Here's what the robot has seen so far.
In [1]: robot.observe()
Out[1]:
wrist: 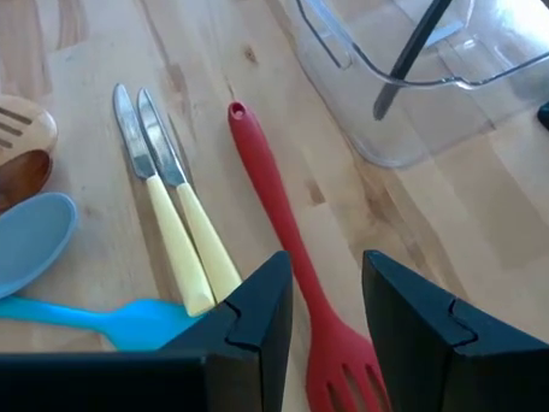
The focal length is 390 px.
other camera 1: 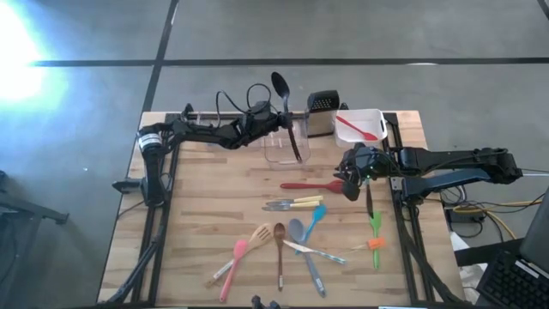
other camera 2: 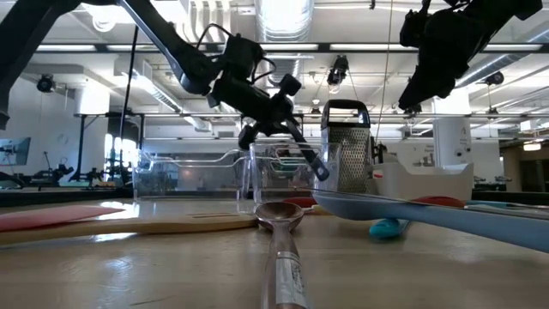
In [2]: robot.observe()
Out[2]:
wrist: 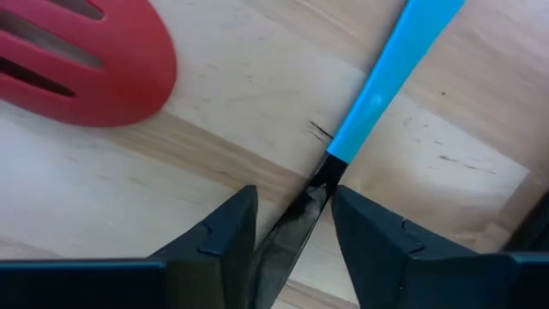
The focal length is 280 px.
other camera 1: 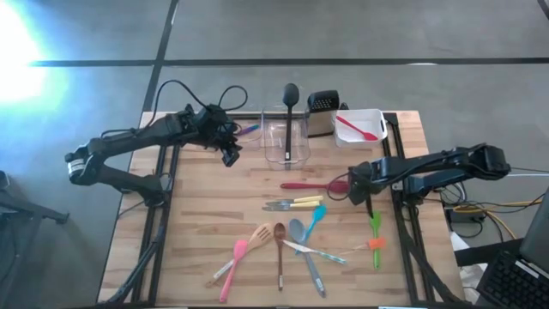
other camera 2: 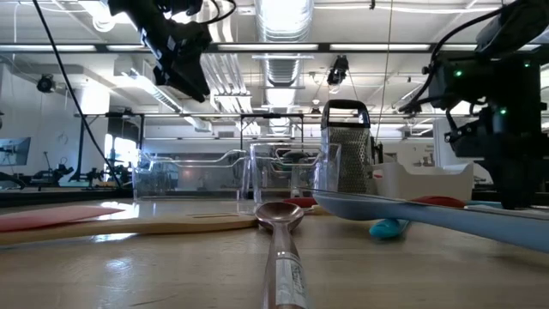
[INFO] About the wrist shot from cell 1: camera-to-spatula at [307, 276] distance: 25.8 cm
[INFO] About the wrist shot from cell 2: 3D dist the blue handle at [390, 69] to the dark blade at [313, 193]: 4.8 cm
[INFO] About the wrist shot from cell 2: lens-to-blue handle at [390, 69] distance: 8.8 cm
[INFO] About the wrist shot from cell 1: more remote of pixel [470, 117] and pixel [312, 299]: Pixel [470, 117]
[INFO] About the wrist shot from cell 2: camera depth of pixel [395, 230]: 7.0 cm
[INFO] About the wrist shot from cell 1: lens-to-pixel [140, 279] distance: 27.5 cm
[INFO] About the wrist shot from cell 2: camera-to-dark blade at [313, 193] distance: 9.8 cm
